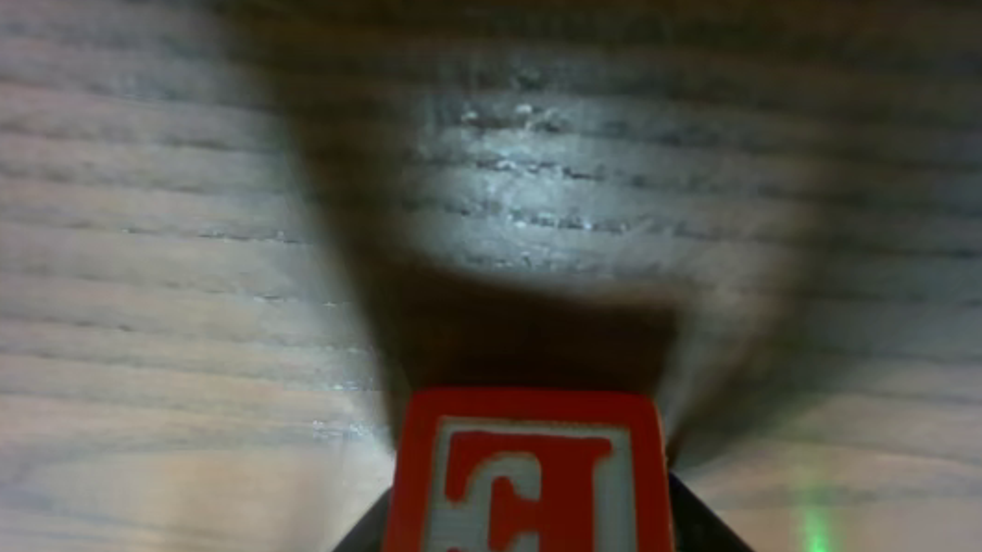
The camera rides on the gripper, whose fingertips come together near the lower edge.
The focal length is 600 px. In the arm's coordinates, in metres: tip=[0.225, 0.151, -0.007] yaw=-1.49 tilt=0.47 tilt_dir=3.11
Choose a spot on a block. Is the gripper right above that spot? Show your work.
Block: pixel (525, 530)
Going straight down, the gripper lands at: (517, 478)
Gap right in the picture ≈ 0.002 m
Gap up in the picture ≈ 0.031 m (measured in the arm's xy plane; from this camera angle, the point appears below the landing spot)
Picture right, in the arm's axes = (cos(yaw), sin(yaw)) = (cos(-1.49), sin(-1.49)) = (0.081, -0.997)
Picture up, in the arm's axes = (-sin(yaw), cos(yaw)) = (0.997, 0.081)
Move = gap right × picture right + gap up × picture up = 0.002 × (0.081, -0.997) + 0.031 × (0.997, 0.081) = (0.031, 0.001) m
Target = tip + move = (0.225, 0.151) + (0.031, 0.001) = (0.256, 0.152) m
Distance to move = √(0.031² + 0.001²) = 0.031 m
Lined up (within 0.02 m)? 0.031 ≥ 0.02, so no
